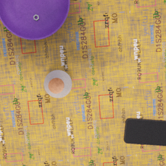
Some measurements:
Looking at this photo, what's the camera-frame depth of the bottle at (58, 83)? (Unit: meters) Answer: approximately 0.338 m
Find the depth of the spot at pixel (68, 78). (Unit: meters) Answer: approximately 0.376 m
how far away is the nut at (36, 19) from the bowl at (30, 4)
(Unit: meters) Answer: approximately 0.042 m
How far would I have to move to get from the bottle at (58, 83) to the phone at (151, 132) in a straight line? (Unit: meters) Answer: approximately 0.310 m
